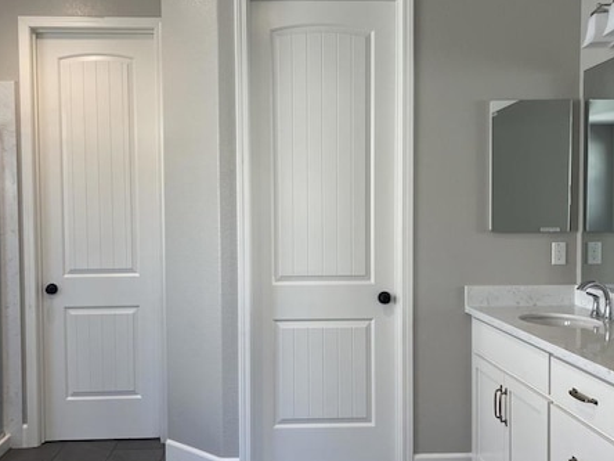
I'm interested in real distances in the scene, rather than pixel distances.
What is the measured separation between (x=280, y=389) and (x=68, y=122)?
1.92m

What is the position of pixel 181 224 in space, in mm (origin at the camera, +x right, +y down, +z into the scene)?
(-635, -27, 2798)

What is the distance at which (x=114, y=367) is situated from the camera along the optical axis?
3.22 meters

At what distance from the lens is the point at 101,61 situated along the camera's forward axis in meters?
3.17

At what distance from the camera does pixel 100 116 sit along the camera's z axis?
10.4 ft

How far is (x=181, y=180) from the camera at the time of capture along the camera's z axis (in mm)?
2782

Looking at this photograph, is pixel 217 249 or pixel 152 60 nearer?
pixel 217 249

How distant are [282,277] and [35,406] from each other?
166 centimetres

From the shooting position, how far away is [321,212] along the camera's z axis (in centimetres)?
277

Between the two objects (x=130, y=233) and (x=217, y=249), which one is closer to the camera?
(x=217, y=249)

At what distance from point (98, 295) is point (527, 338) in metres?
2.30

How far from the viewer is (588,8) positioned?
275 cm

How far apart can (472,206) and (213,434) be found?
170 centimetres

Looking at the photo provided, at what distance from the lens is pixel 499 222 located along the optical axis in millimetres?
2766

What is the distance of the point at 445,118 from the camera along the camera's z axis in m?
2.76

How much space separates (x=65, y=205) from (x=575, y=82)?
279 cm

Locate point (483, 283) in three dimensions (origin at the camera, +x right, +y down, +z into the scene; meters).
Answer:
(0.88, 0.26, 2.81)

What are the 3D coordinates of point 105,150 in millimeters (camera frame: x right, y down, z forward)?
(-1159, -461, 3165)

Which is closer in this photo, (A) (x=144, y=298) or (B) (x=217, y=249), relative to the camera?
(B) (x=217, y=249)

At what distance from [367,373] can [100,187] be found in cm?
182

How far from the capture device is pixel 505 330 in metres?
2.38
